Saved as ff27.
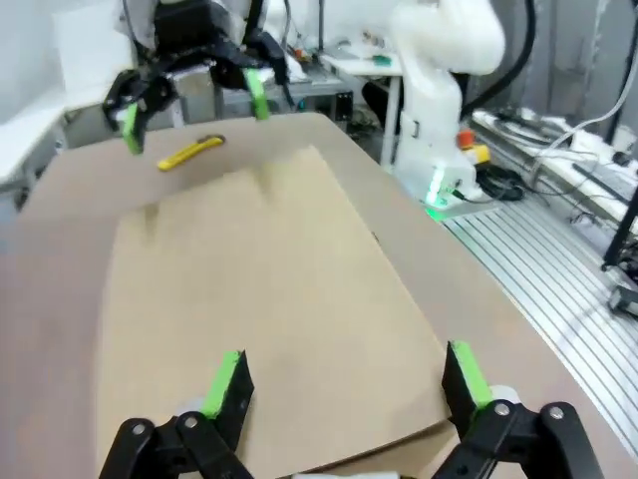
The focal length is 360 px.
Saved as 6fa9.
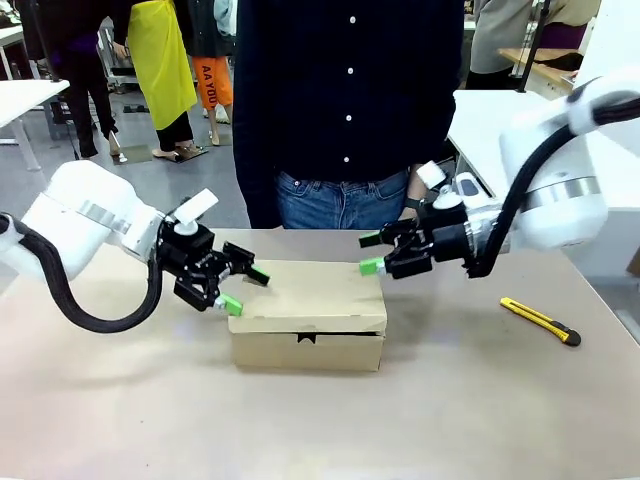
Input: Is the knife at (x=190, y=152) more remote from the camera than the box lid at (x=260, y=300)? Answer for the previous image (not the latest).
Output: yes
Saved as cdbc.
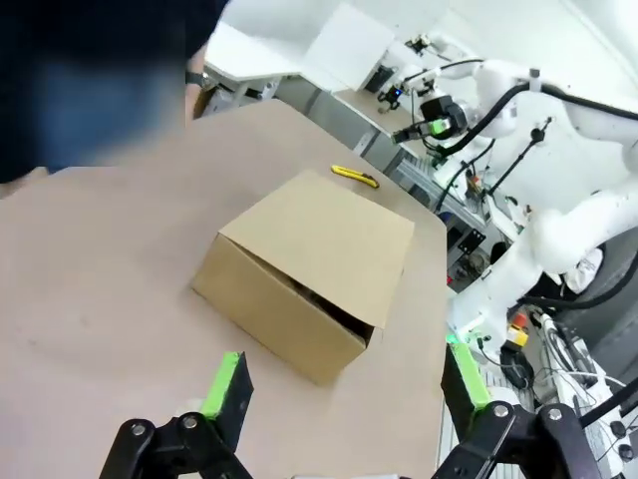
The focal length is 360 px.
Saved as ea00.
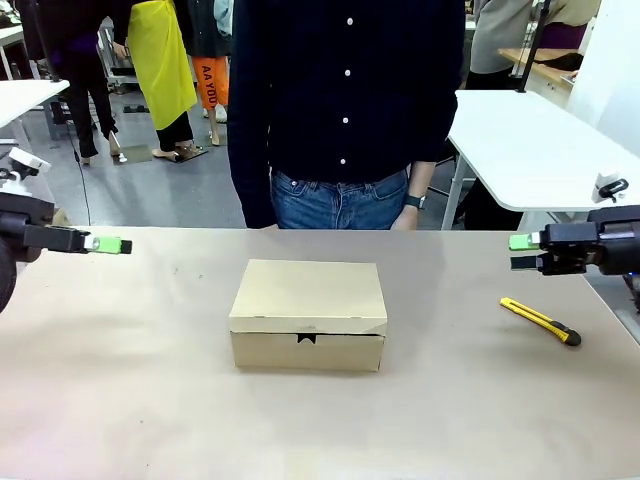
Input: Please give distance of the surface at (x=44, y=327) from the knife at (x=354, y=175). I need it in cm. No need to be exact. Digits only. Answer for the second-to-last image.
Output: 70
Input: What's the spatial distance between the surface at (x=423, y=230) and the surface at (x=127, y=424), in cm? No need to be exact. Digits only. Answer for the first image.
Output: 40
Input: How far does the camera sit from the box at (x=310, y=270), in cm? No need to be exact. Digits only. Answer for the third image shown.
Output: 36
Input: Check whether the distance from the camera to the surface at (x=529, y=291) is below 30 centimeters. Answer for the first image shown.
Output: no
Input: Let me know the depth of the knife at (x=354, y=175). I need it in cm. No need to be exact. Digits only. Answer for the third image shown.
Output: 82
